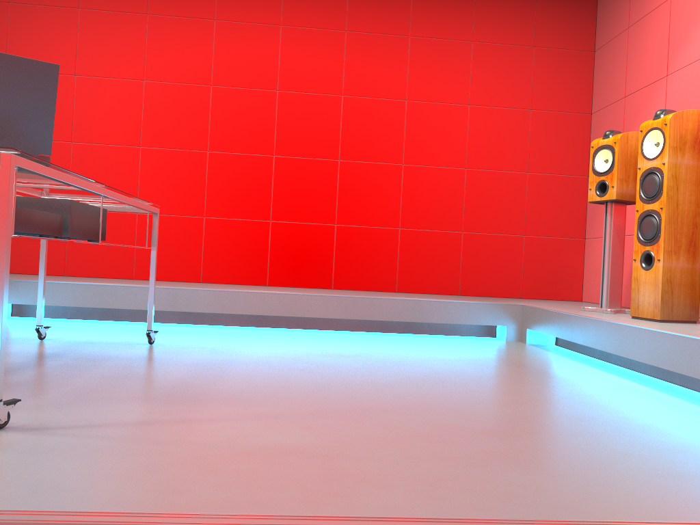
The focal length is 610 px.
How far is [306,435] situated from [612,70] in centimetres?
410

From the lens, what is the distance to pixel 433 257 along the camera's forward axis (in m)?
4.74

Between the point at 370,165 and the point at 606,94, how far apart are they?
73.9 inches

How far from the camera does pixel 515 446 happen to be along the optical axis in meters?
1.58

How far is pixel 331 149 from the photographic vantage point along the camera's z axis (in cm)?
468

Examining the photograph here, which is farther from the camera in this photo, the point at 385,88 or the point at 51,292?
the point at 385,88

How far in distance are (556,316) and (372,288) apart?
161 cm

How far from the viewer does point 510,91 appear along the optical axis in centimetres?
479

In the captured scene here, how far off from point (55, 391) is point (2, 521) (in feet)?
5.41

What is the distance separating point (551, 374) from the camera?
2751 mm

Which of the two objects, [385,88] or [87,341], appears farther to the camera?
[385,88]

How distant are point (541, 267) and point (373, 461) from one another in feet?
12.3

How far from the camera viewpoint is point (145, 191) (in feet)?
15.0

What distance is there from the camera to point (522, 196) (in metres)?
4.80

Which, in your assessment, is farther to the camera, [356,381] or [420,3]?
[420,3]

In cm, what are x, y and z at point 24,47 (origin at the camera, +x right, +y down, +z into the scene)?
(-241, -159, 449)

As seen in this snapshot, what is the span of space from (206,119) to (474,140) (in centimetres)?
208

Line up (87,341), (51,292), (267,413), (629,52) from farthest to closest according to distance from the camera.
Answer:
1. (629,52)
2. (51,292)
3. (87,341)
4. (267,413)

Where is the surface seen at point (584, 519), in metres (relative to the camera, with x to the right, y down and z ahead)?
(0.43, 0.48, 1.13)

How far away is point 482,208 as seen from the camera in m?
4.77

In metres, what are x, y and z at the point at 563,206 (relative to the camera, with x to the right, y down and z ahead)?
(1.70, -0.44, 4.83)

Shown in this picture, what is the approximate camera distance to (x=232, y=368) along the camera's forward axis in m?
2.47

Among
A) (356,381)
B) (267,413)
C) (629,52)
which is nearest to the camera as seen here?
(267,413)
